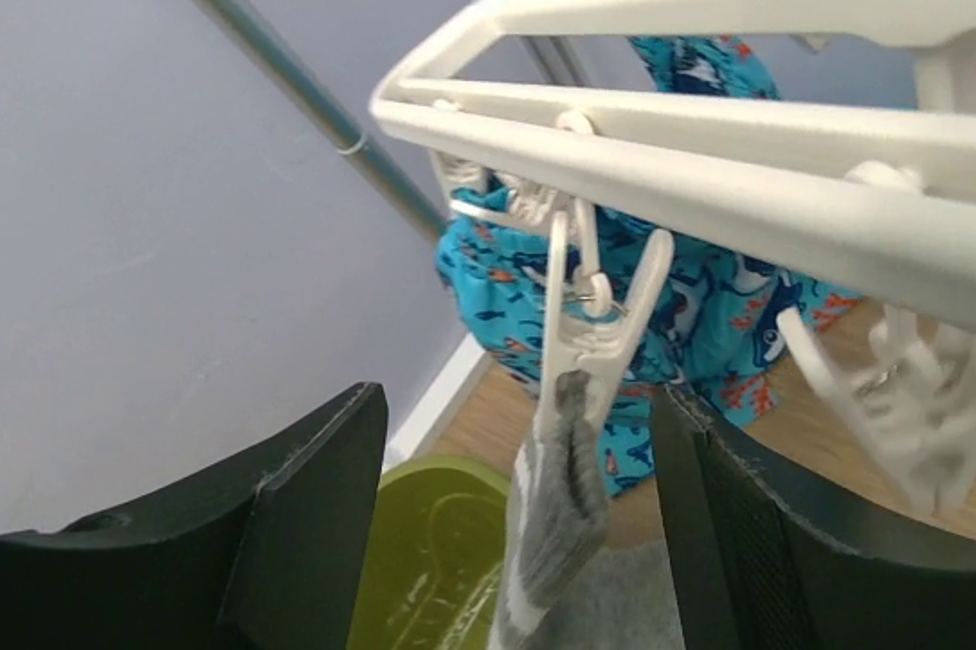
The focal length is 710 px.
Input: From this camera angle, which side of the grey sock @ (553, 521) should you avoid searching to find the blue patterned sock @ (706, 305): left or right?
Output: left
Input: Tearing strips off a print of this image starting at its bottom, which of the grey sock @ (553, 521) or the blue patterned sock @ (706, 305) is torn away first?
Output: the grey sock
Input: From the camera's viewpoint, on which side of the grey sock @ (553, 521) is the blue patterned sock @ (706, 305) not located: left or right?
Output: left
